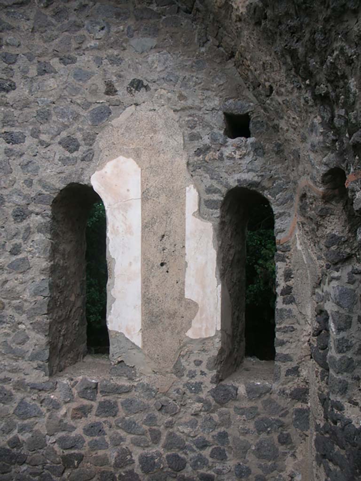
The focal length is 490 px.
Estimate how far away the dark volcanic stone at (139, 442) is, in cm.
344.6
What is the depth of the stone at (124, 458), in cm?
401.3
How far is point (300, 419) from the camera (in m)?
3.965
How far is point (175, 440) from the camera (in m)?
3.454
